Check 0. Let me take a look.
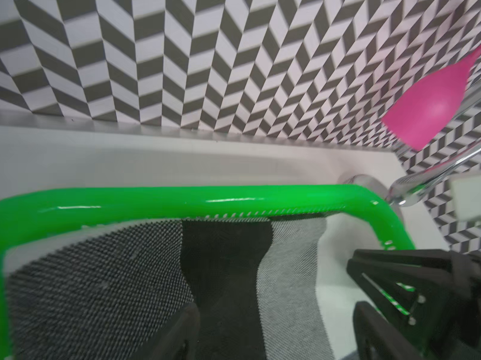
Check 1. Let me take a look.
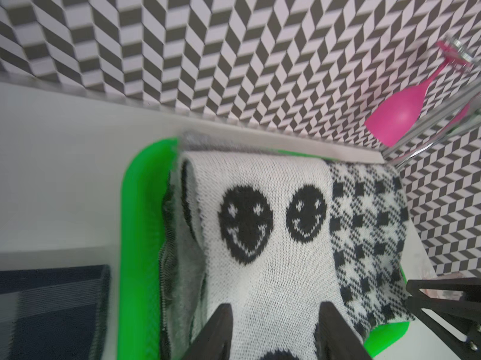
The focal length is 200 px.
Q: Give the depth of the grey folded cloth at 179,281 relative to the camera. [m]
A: 0.185 m
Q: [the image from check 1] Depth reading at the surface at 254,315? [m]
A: 0.184 m
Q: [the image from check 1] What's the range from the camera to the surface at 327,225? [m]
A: 0.248 m
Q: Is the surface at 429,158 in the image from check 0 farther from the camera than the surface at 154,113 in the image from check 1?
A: yes
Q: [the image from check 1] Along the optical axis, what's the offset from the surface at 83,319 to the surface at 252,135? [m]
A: 0.260 m
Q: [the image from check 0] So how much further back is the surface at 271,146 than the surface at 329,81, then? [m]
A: 0.064 m
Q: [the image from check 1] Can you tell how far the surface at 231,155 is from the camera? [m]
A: 0.198 m
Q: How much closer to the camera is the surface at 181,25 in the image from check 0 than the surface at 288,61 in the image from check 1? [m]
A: 0.154 m
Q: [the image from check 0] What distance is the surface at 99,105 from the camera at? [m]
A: 0.257 m
